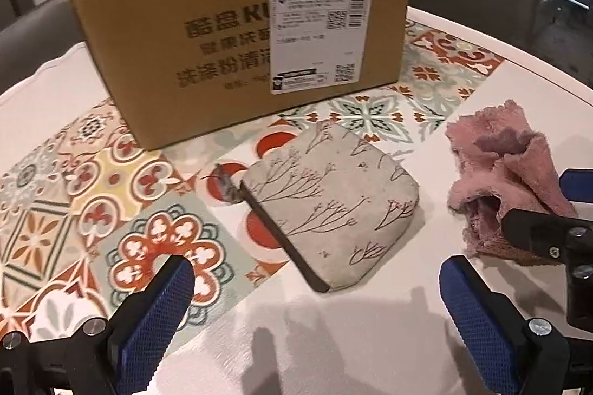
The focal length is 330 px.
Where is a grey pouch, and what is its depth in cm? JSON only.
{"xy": [333, 212], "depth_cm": 18.4}
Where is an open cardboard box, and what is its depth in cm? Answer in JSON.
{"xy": [244, 22], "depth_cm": 19.9}
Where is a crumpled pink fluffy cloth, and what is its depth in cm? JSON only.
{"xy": [498, 172], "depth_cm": 17.0}
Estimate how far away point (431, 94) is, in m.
0.276
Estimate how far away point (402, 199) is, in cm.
17.3
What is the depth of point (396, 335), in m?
0.148
